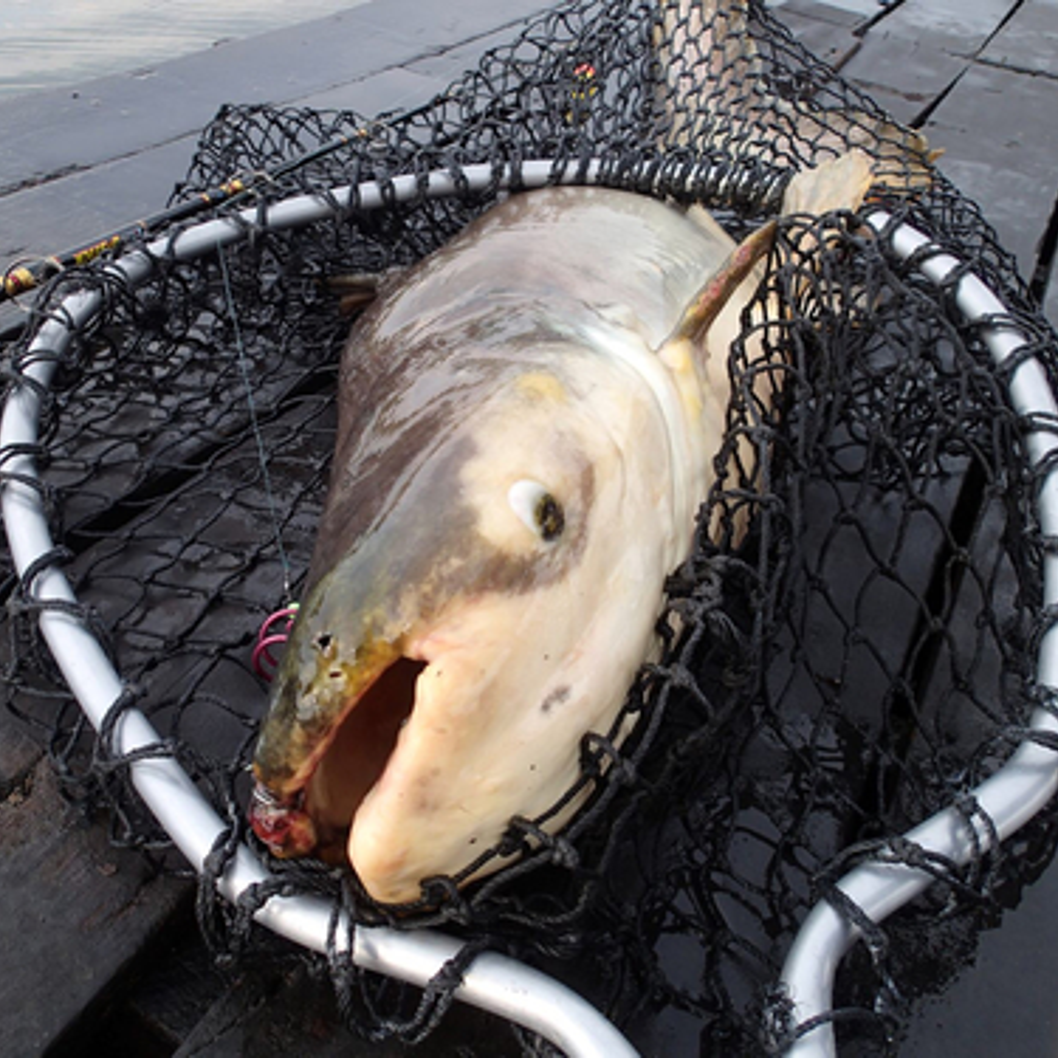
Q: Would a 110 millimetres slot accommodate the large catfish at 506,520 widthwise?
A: no
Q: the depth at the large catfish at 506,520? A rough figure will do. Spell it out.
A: five hundred twenty-four millimetres
